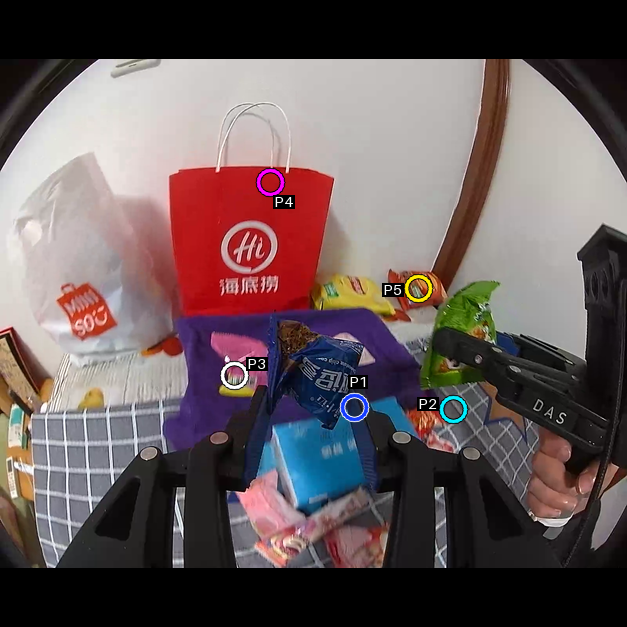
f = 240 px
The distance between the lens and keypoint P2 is 33.6 centimeters.
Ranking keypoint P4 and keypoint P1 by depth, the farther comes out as keypoint P4.
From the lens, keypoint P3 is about 28.5 centimeters away.
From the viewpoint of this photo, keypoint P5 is 57.9 centimeters away.
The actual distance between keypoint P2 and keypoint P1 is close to 33.4 centimeters.
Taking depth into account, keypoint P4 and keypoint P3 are 25.6 centimeters apart.
